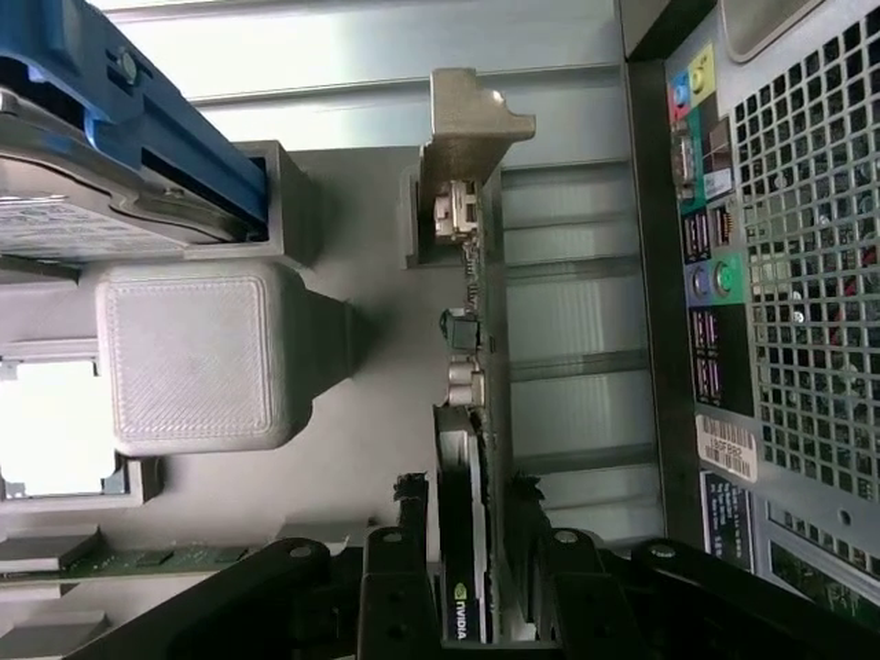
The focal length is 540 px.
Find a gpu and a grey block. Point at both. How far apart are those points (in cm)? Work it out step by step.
Gpu: pixel (468, 399), depth: about 15.0 cm
Grey block: pixel (191, 358), depth: about 7.9 cm
Difference across the image: about 4.6 cm
Depth difference = 15.0 - 7.9 = 7.1 cm
Total distance = sqrt(difference across the image^2 + depth difference^2) = sqrt(4.6^2 + 7.1^2) = 8.5 cm
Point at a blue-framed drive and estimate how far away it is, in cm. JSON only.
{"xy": [124, 124], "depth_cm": 9.4}
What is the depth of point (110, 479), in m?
0.204
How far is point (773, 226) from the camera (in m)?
0.155
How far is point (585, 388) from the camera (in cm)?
22.4
